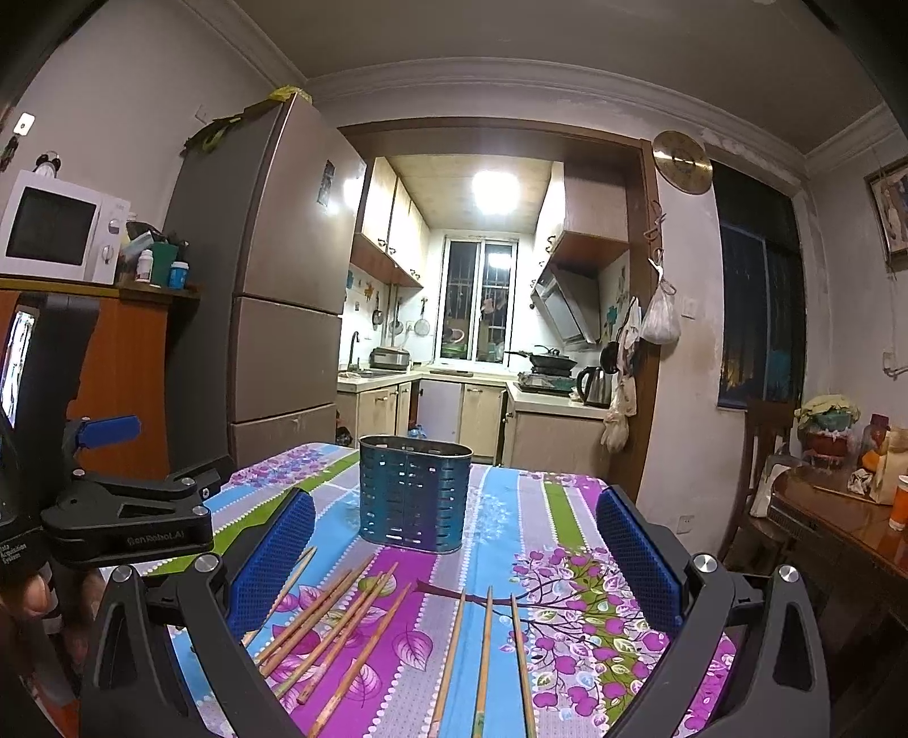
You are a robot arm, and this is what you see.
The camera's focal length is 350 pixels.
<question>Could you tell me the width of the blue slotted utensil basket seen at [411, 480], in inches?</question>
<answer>5.6 in</answer>
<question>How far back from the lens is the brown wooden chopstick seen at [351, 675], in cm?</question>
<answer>20.2 cm</answer>
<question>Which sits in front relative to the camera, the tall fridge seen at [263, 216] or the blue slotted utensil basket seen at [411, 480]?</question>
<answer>the blue slotted utensil basket</answer>
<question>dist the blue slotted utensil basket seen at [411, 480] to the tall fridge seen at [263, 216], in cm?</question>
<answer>84.2 cm</answer>
